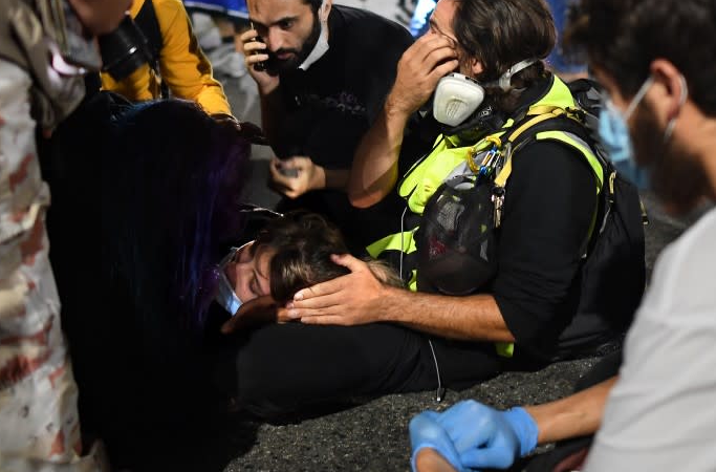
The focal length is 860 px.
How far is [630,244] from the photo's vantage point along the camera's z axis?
2139mm

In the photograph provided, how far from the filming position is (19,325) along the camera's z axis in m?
1.38

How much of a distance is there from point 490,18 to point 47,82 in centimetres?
115

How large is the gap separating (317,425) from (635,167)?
122 centimetres

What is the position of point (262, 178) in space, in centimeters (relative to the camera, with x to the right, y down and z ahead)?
(-40, -24, 356)

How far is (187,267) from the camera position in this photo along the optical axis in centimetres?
188

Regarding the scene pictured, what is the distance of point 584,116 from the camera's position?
2.07m

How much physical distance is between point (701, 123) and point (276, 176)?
1522 millimetres

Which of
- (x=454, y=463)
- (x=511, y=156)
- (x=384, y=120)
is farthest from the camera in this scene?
(x=384, y=120)

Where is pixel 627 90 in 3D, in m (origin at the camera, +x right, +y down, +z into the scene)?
(0.35, -0.19, 1.11)

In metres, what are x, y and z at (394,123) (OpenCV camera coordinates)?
(0.10, -0.31, 2.35)

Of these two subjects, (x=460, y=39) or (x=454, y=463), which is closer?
(x=454, y=463)

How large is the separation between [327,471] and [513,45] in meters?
1.12

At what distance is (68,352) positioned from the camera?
150 centimetres

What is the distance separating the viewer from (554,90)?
2108mm

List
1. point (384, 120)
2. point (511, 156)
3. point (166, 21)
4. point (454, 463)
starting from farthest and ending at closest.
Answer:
point (166, 21), point (384, 120), point (511, 156), point (454, 463)

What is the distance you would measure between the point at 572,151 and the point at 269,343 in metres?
0.84

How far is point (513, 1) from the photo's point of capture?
2.11 meters

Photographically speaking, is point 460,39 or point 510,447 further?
point 460,39

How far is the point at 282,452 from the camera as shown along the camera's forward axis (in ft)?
6.75

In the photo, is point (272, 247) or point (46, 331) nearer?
point (46, 331)

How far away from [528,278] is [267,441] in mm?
744

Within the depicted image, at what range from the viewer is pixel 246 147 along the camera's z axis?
2.18 m
